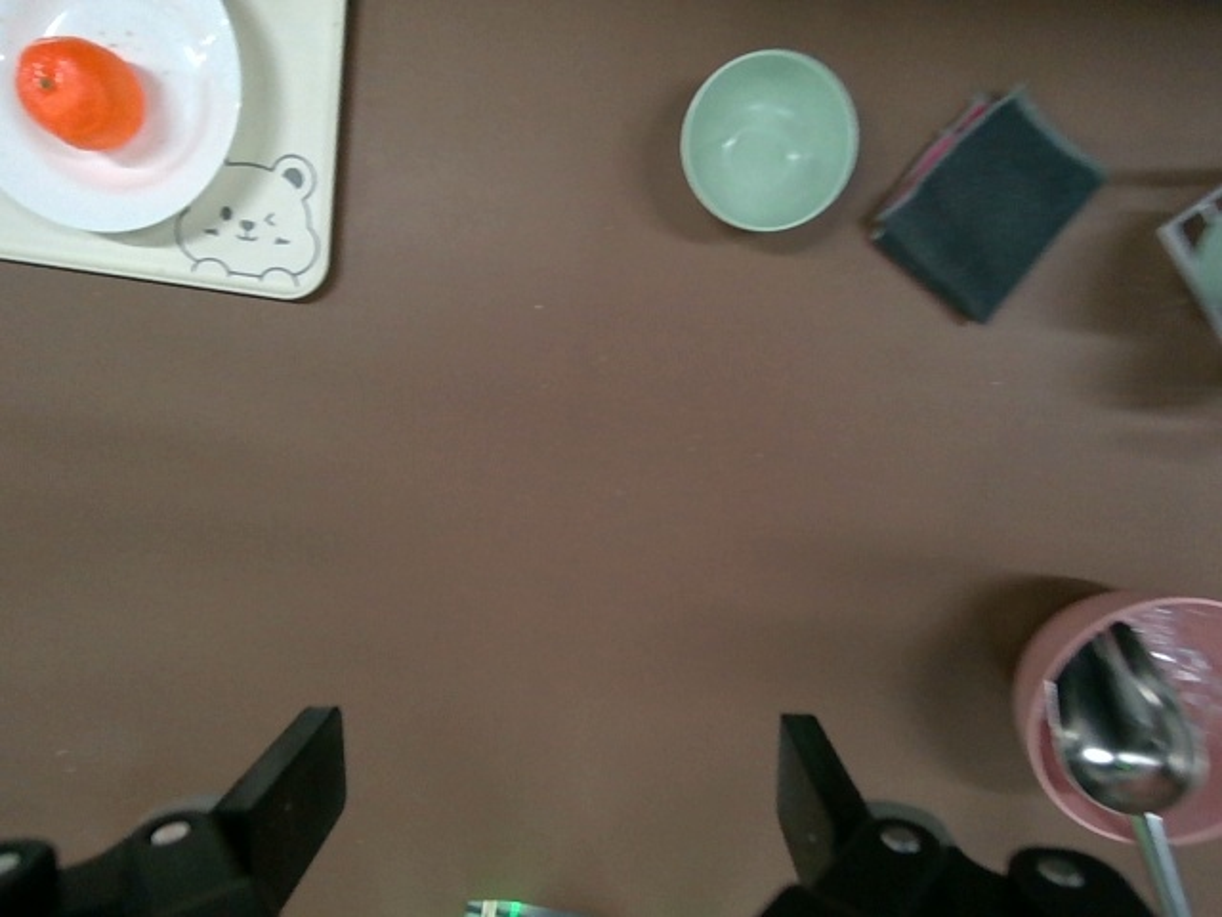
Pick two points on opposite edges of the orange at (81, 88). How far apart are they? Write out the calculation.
True span ≈ 7.0 cm
Edge pixels: (58, 136), (101, 49)
Apparent span = √((101 - 58)² + (136 - 49)²) = 97 px
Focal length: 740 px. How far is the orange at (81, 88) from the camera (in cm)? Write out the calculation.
Distance from the camera = focal length · true span / apparent span = 740 · 7.0 / 97 = 53.4 cm
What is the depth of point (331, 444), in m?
0.620
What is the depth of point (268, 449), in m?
0.621
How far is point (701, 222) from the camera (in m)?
0.579
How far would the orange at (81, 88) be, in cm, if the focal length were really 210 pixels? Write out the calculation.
Distance from the camera = focal length · true span / apparent span = 210 · 7.0 / 97 = 15.2 cm
